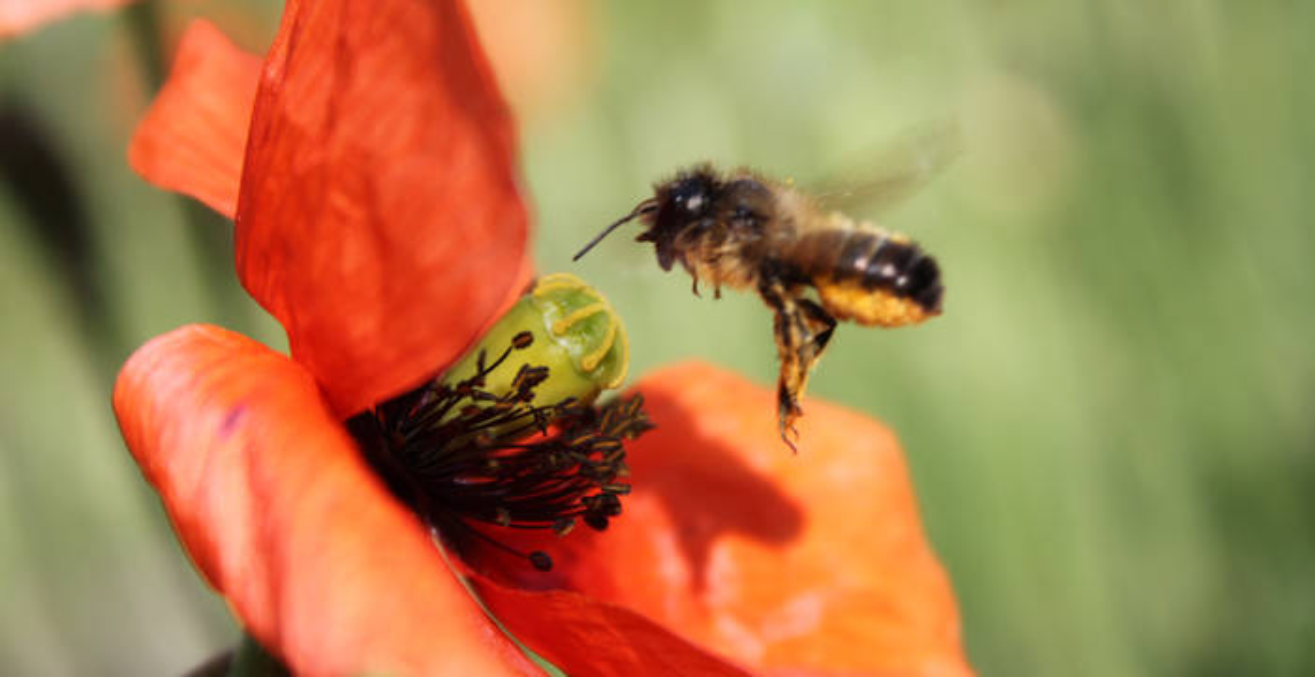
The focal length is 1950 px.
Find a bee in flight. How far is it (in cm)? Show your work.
Pixel: (793, 260)
Edges: (632, 211), (940, 305)
Apparent size = √((940 - 632)² + (305 - 211)²) = 322 px
Real size ≈ 1.2 cm
Distance = focal length · real size / apparent size = 1950 · 1.2 / 322 = 7.3 cm
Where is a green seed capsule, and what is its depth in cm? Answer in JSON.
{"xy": [553, 345], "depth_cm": 6.8}
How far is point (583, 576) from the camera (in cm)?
7.5
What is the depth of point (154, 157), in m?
0.068
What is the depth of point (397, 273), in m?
0.057
